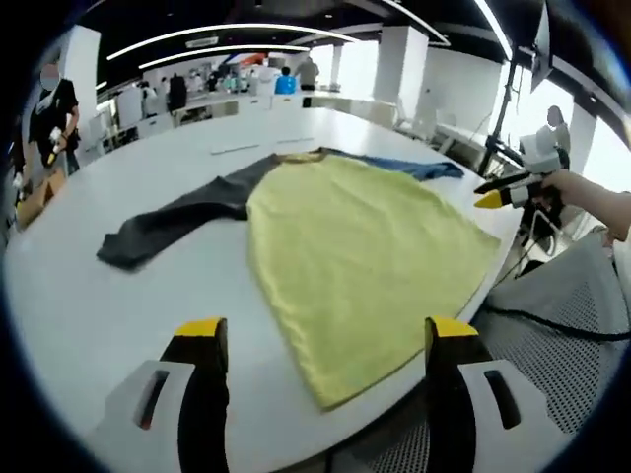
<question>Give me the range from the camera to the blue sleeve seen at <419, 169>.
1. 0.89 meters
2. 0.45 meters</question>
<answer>2.</answer>
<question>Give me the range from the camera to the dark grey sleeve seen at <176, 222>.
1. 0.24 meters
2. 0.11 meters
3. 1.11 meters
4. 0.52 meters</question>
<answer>1.</answer>
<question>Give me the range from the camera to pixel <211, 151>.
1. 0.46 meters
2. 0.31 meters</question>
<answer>1.</answer>
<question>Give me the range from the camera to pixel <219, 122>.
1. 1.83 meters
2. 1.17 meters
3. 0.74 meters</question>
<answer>3.</answer>
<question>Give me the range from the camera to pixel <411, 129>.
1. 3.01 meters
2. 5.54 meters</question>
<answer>1.</answer>
